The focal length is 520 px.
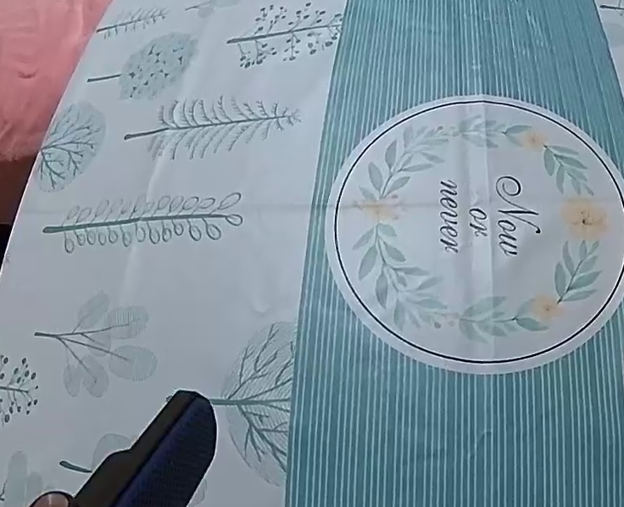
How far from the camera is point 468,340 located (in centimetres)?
29.1

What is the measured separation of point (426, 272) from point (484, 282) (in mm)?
36

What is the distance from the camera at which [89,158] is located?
434 millimetres

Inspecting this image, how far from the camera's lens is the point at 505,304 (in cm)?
29.4

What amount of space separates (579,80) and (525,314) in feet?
0.652

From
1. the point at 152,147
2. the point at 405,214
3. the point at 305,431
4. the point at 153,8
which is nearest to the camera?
the point at 305,431

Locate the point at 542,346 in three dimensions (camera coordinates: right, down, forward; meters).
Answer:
(0.132, 0.055, 0.278)

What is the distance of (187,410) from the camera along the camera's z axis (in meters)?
0.111

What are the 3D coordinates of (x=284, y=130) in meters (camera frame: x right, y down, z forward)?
(-0.023, -0.092, 0.389)

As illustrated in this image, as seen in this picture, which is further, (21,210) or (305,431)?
(21,210)

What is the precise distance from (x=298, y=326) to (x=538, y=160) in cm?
19.6

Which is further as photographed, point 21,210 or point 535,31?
point 21,210

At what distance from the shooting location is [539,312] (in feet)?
0.940

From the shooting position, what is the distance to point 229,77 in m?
0.430

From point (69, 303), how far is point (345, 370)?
0.223 meters

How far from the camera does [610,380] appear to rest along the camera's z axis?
0.848 feet

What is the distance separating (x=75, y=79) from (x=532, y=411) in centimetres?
51.8

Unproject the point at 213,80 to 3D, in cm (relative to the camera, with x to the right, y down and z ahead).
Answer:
(-9.1, -14.7, 43.3)

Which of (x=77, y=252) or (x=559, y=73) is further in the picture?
(x=77, y=252)

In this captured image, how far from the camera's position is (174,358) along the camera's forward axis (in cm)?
33.2

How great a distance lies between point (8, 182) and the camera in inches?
32.29

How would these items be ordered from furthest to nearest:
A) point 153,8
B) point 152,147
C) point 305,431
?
point 153,8
point 152,147
point 305,431

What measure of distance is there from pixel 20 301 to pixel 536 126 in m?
0.428
